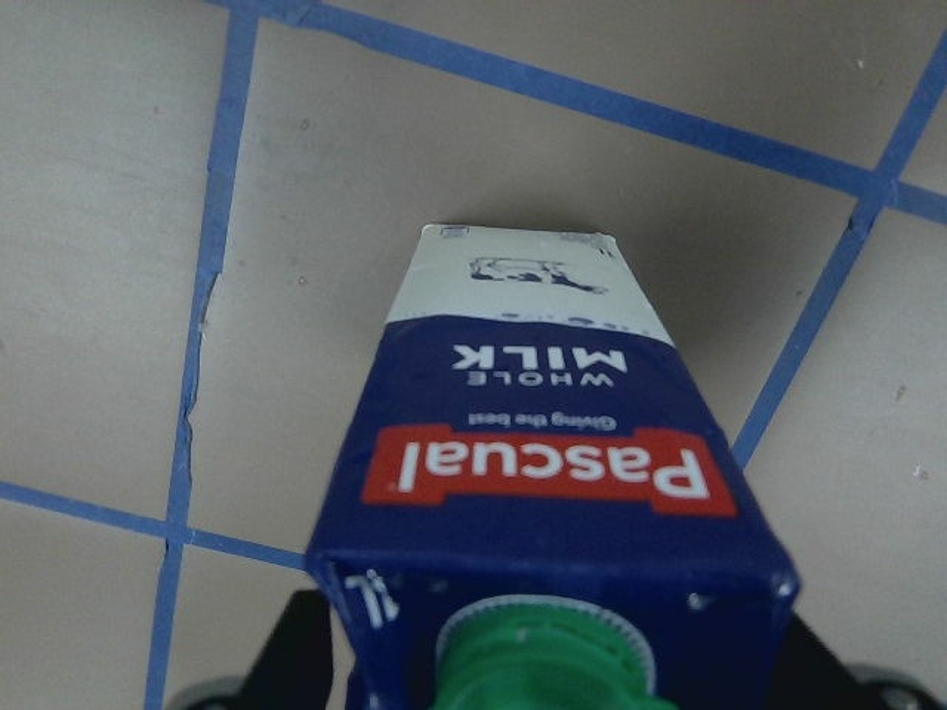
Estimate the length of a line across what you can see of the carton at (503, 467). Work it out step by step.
Actual size ≈ 6.7 cm
Edge pixels: (336, 467), (737, 467)
Size in pixels = 737 - 336 = 401 px
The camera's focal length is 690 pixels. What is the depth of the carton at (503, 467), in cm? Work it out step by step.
Distance from the camera = focal length · actual size / size in pixels = 690 · 6.7 / 401 = 11.5 cm
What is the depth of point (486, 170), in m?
0.253
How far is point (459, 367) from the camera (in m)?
0.143
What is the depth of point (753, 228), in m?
0.259
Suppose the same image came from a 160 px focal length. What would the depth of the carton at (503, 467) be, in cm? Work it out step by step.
Distance from the camera = focal length · actual size / size in pixels = 160 · 6.7 / 401 = 2.7 cm
